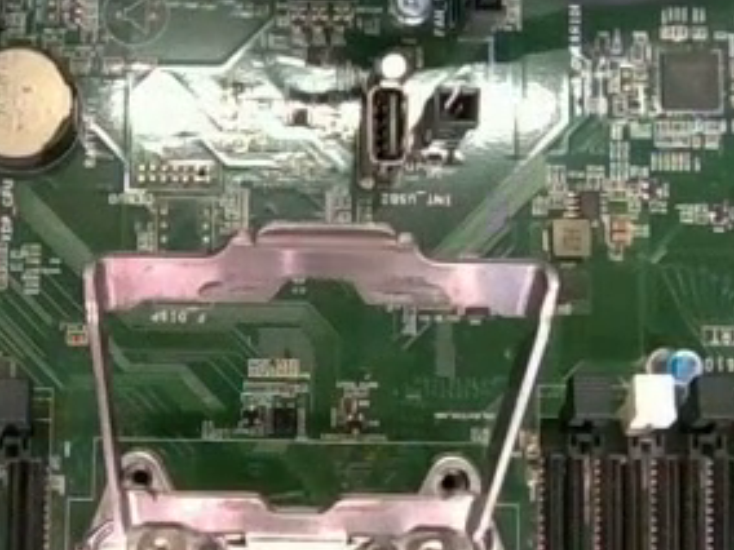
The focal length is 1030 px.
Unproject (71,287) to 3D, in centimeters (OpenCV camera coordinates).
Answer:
(-5.3, 0.2, 18.0)

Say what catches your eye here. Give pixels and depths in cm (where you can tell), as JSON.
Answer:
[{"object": "silvery cpu cover", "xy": [314, 287]}, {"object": "green motherboard", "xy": [187, 228], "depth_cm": 18.5}]

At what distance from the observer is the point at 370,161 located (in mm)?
179

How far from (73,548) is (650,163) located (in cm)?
12.5

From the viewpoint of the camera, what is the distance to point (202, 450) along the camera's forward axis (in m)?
0.178

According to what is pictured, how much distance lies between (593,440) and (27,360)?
0.329 feet

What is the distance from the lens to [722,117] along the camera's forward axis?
0.201 metres

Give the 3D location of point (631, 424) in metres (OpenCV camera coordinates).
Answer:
(0.043, 0.025, 0.173)

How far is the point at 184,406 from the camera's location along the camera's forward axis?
0.588 feet

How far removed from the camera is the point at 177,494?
174 millimetres

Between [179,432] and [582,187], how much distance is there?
8.6 cm

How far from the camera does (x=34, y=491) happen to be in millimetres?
171

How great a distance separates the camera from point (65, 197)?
0.183 meters

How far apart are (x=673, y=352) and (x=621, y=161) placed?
0.120 ft

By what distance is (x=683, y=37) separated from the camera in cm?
20.3
